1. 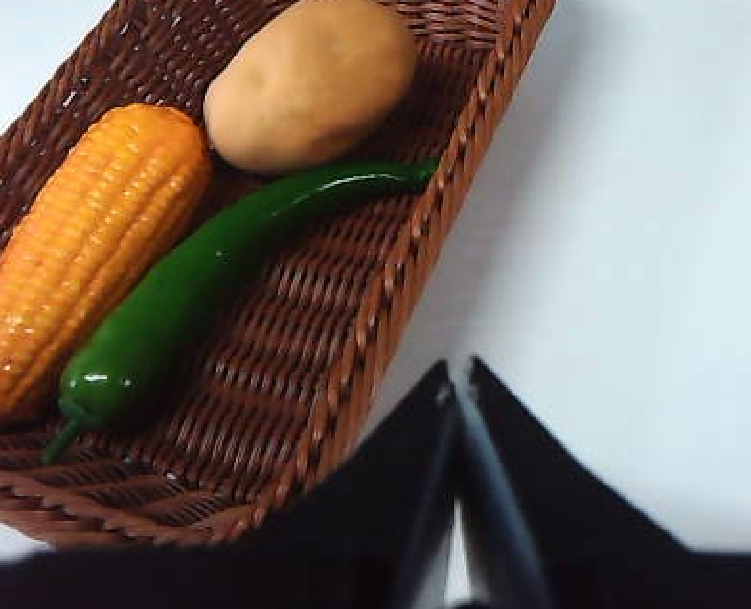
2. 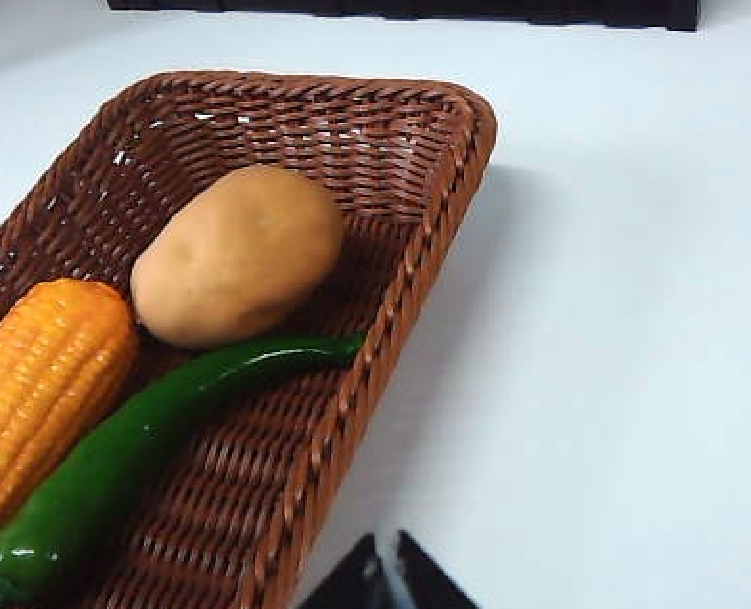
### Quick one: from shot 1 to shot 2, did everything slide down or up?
down

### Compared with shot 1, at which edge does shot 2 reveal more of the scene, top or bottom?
top

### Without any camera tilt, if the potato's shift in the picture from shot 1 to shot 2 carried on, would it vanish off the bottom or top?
bottom

